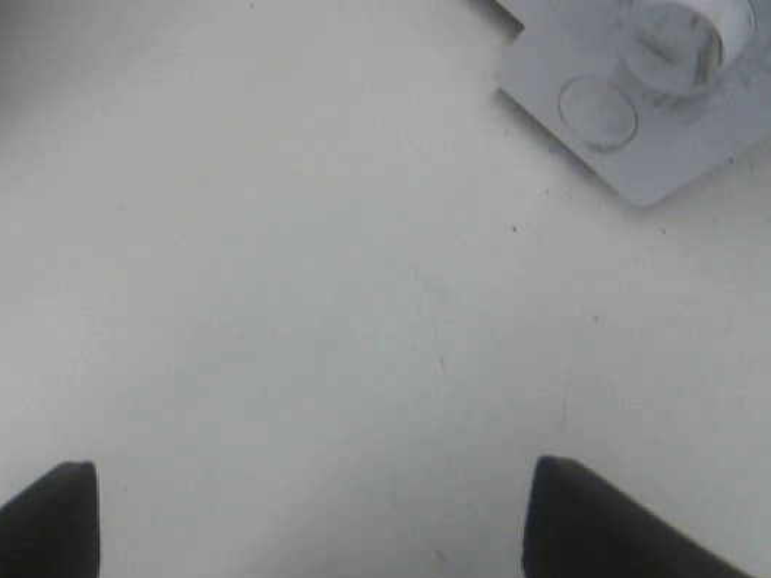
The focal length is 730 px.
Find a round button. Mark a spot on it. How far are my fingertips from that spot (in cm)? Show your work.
Where the fingertips would meet: at (315, 513), depth ≈ 12.0 cm
Round button: at (599, 113), depth ≈ 31.2 cm
Forward = object depth − fingertip depth = 31.2 − 12.0 = 19.2 cm
Right of the fingertips ≈ 12.1 cm
Down from the fingertips ≈ -12.0 cm
Distance = √(forward² + right² + down²) = √(19.2² + 12.1² + (-12.0)²) = 25.7 cm
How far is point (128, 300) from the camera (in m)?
0.314
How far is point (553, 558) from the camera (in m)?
0.110
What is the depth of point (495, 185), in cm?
35.3
